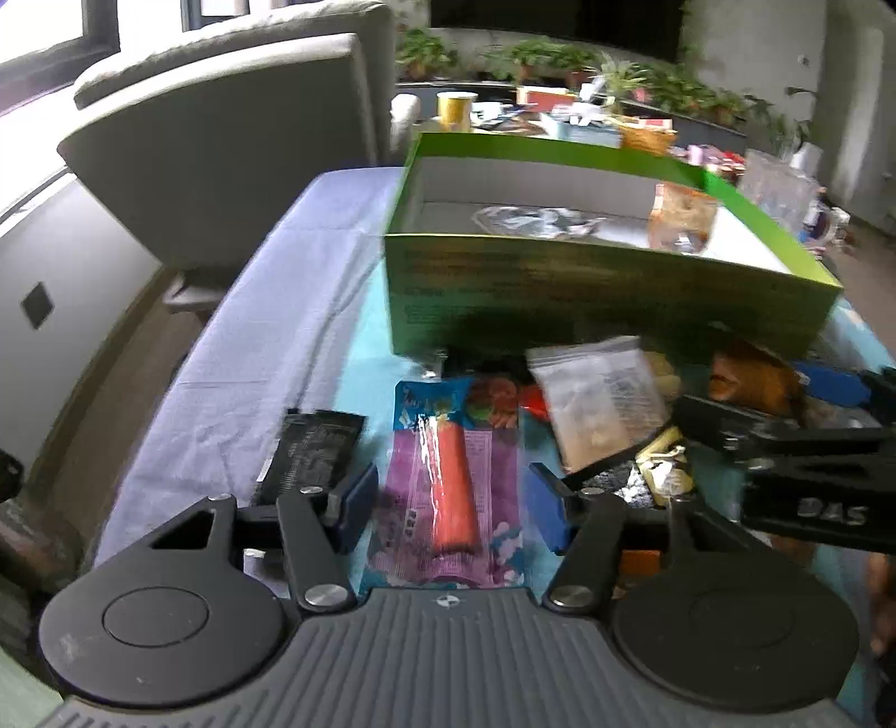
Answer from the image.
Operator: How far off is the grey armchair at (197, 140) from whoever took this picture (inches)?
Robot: About 18.8in.
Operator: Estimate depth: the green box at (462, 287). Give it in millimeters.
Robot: About 188mm.
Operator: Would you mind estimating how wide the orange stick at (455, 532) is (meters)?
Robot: About 0.014m.
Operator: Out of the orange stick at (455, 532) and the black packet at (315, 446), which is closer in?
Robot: The orange stick.
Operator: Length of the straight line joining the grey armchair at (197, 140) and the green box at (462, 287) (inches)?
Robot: About 22.7in.
